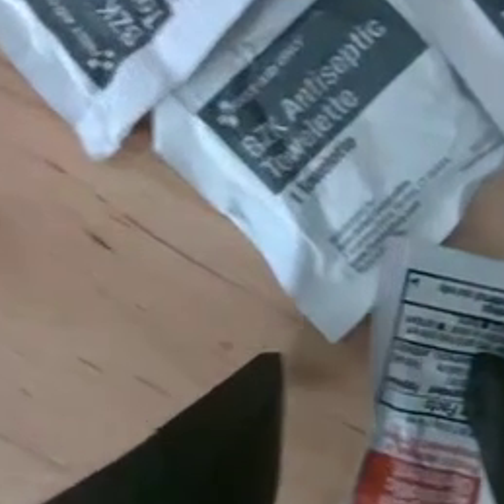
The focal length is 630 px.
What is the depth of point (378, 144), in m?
0.080
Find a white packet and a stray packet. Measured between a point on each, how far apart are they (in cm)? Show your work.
White packet: pixel (324, 131), depth ≈ 8.0 cm
Stray packet: pixel (108, 2), depth ≈ 8.1 cm
Difference across the image ≈ 3.3 cm
Depth difference = 8.1 − 8.0 = 0.1 cm
Straight-line distance = √(difference across the image² + depth difference²) = √(3.3² + 0.1²) = 3.3 cm
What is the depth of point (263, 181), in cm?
8.1
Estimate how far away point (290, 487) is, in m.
0.087
